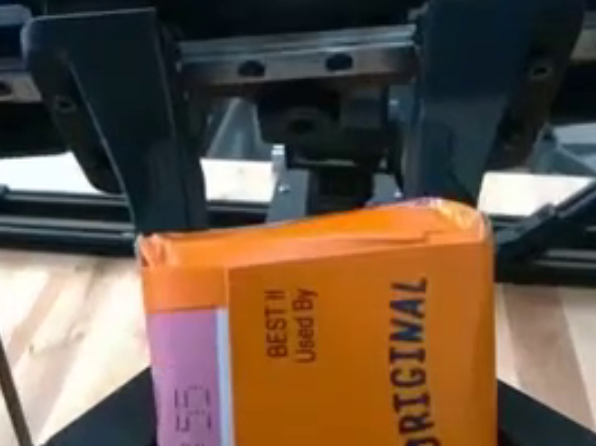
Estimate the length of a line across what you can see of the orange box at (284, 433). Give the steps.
Real size: about 3.4 cm
Endpoints: (158, 437), (496, 428)
Size in the image = sqrt((496 - 158)^2 + (437 - 428)^2) = 338 px
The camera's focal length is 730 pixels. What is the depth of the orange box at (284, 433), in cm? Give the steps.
Distance from the camera = focal length * real size / size in the image = 730 * 3.4 / 338 = 7.3 cm
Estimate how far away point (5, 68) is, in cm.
16.6
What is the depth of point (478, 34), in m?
0.14
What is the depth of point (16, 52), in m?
0.17
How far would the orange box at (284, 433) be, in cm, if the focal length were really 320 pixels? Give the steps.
Distance from the camera = focal length * real size / size in the image = 320 * 3.4 / 338 = 3.2 cm
